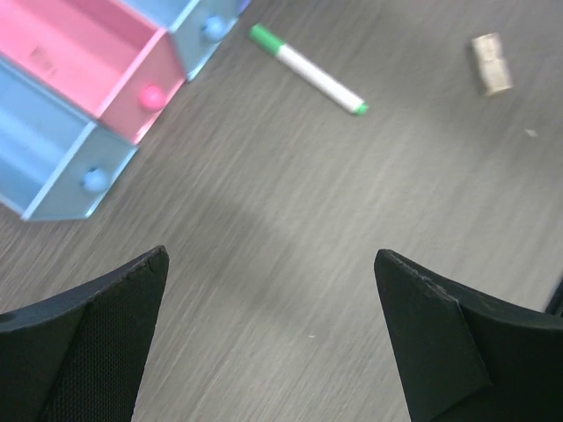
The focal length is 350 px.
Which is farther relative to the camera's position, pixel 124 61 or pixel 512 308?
pixel 124 61

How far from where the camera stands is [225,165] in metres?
0.300

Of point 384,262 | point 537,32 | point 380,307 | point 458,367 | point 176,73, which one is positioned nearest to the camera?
point 458,367

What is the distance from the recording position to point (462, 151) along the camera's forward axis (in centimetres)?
32.3

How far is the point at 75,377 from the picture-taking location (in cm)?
8.1

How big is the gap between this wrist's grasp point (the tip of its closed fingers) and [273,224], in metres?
0.152

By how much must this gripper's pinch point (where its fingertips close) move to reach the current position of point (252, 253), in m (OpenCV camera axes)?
(-0.022, 0.017, 0.148)

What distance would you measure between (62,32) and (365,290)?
343 millimetres

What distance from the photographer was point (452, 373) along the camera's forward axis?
0.285 ft

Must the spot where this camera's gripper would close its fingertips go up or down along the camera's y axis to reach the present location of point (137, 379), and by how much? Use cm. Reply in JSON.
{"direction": "down", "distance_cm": 3.9}

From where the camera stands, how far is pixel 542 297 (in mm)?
322

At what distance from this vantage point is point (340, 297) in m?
0.303

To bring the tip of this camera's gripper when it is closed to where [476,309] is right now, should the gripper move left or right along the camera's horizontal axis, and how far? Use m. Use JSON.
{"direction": "right", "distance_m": 0.049}

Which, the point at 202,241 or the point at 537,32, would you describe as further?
the point at 537,32

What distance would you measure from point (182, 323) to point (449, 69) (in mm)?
337

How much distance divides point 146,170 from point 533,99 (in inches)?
14.63

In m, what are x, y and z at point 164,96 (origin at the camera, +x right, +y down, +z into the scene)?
(-0.090, -0.089, 0.262)

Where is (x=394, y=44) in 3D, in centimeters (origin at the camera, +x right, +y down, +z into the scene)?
(10.6, -15.9, 32.4)

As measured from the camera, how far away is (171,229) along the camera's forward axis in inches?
11.50

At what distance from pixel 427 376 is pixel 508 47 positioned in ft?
1.192

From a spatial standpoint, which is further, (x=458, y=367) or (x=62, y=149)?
(x=62, y=149)

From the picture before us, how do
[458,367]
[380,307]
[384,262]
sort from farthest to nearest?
[380,307] → [384,262] → [458,367]

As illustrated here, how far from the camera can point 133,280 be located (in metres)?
0.114

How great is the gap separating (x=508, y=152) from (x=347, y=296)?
0.681 feet

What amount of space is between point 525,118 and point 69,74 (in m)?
0.420

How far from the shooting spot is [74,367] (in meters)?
0.080

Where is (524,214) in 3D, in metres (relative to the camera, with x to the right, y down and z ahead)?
(0.231, 0.001, 0.325)
